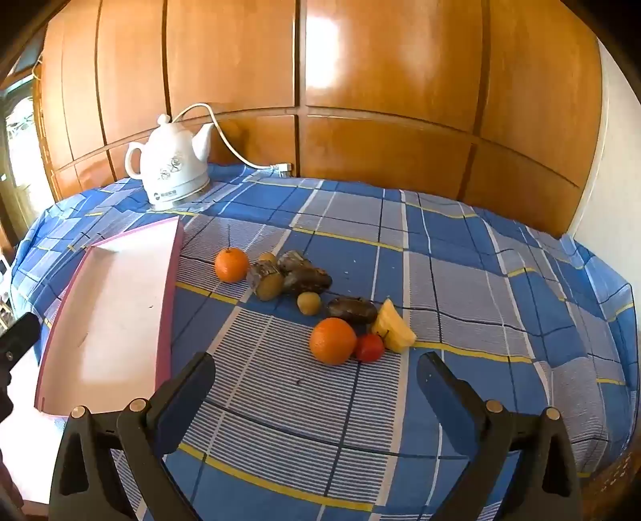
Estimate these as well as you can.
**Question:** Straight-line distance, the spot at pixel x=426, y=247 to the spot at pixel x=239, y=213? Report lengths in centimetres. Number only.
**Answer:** 30.6

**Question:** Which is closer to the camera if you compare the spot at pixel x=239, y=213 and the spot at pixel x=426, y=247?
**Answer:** spot at pixel x=426, y=247

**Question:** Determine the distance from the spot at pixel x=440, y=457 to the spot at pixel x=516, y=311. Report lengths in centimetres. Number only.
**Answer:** 22.9

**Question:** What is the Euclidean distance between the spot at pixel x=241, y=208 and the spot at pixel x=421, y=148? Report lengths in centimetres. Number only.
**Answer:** 39.1

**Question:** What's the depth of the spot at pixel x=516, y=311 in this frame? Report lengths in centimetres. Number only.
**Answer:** 24.9

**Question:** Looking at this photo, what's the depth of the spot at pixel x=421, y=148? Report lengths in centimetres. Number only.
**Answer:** 43.6

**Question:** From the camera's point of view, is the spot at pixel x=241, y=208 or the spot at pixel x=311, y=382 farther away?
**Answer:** spot at pixel x=241, y=208

